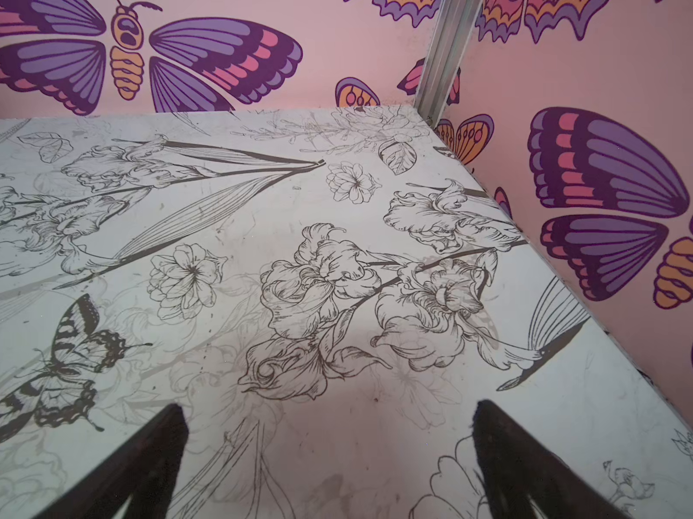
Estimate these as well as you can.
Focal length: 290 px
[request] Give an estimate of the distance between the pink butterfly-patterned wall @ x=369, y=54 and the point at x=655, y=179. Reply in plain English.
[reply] Roughly 33.7 centimeters.
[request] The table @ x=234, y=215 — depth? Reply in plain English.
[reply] The table @ x=234, y=215 sits about 25.6 centimeters away.
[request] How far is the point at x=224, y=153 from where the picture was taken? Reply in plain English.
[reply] Somewhere near 31.2 centimeters.
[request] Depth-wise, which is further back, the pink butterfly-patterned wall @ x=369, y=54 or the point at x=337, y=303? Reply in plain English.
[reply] Looks like the pink butterfly-patterned wall @ x=369, y=54.
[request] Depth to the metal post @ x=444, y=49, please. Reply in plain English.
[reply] Estimated at 40.9 centimeters.
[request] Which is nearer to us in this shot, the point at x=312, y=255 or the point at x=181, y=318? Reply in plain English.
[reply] The point at x=181, y=318 is nearer the lens.
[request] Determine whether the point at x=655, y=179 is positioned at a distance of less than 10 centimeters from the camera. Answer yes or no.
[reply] no
